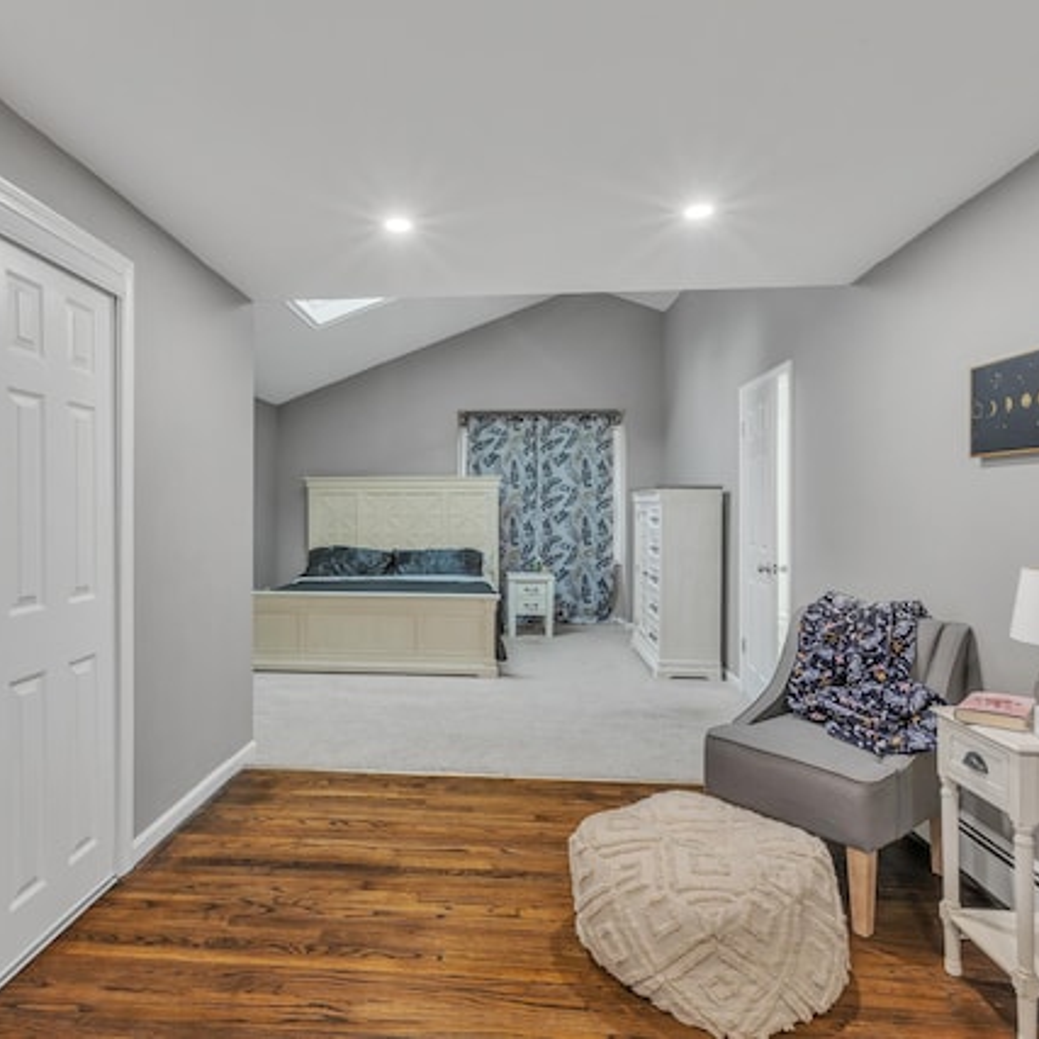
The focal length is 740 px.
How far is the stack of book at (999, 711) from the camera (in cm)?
187.9
